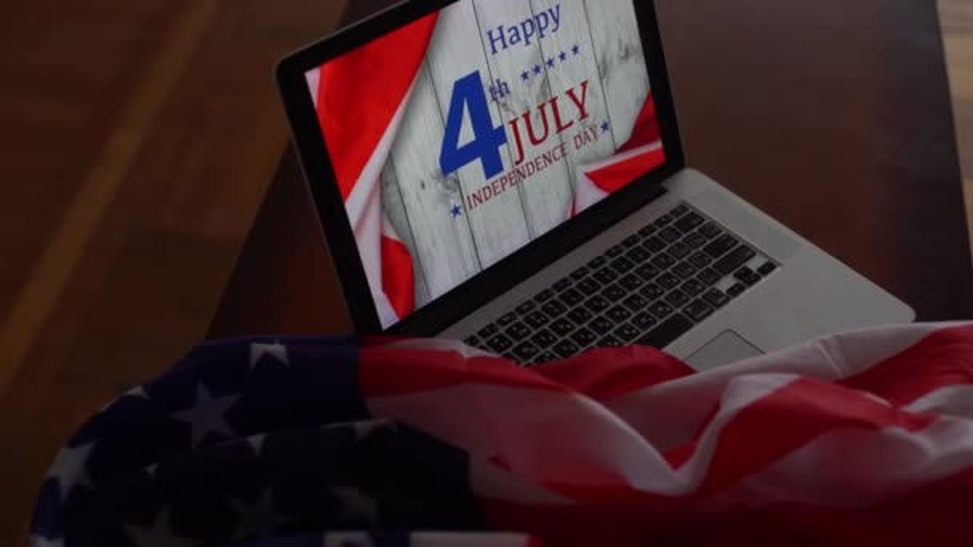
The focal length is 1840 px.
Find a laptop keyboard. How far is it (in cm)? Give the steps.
Location: (632, 293)
Edges: (469, 344), (751, 248)
Apparent span = √((751 − 469)² + (344 − 248)²) = 298 px
True span ≈ 24.0 cm
Depth = focal length × true span / apparent span = 1840 × 24.0 / 298 = 148.2 cm
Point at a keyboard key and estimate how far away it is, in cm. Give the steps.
Location: (666, 331)
Edges: (639, 343), (688, 320)
Apparent span = √((688 − 639)² + (343 − 320)²) = 54 px
True span ≈ 4.3 cm
Depth = focal length × true span / apparent span = 1840 × 4.3 / 54 = 146.5 cm
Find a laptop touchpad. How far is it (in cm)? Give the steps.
Location: (722, 351)
Edges: (687, 360), (752, 344)
Apparent span = √((752 − 687)² + (360 − 344)²) = 67 px
True span ≈ 5.3 cm
Depth = focal length × true span / apparent span = 1840 × 5.3 / 67 = 145.6 cm
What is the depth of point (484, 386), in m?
1.255
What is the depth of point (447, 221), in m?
1.438
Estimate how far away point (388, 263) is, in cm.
140.8
